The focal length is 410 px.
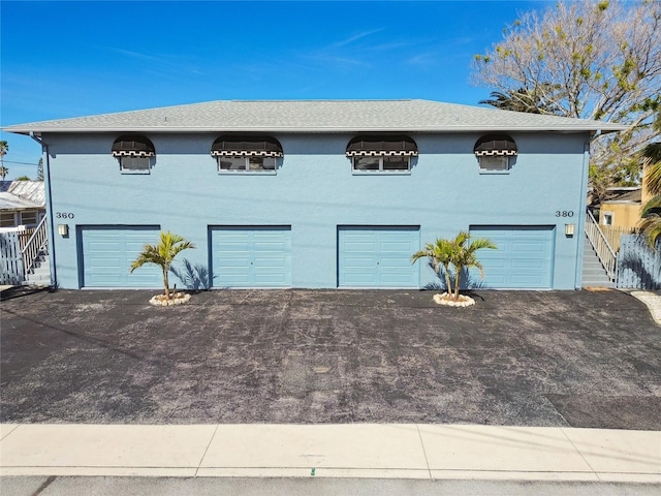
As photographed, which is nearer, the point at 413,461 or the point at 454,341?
the point at 413,461

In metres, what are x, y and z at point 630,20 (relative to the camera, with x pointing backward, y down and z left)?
(-19.78, -10.95, -14.43)

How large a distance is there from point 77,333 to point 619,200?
24003 millimetres

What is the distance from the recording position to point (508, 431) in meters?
5.34

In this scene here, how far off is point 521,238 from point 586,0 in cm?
1535

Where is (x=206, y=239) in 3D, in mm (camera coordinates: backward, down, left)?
(-13117, -280, 3969)

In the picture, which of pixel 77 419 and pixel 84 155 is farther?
pixel 84 155

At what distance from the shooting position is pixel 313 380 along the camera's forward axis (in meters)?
6.84

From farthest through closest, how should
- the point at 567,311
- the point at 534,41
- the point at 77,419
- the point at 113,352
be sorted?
the point at 534,41 > the point at 567,311 > the point at 113,352 > the point at 77,419

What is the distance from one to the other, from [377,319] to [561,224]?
23.4 feet

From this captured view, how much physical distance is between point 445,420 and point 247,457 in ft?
8.78

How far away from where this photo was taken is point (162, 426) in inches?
216

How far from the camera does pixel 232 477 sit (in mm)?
4480

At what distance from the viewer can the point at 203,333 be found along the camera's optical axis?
9289 mm

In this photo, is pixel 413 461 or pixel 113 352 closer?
pixel 413 461

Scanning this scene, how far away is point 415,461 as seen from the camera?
473 centimetres

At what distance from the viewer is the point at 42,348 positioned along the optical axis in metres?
8.33

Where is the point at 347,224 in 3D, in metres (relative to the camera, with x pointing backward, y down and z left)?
(-13.16, -0.74, -0.55)

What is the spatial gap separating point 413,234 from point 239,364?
763 cm

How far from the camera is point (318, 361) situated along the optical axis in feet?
25.1

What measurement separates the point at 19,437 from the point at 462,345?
745 centimetres

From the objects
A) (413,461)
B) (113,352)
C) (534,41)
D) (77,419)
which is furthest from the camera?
(534,41)

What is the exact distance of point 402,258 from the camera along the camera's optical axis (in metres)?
13.3
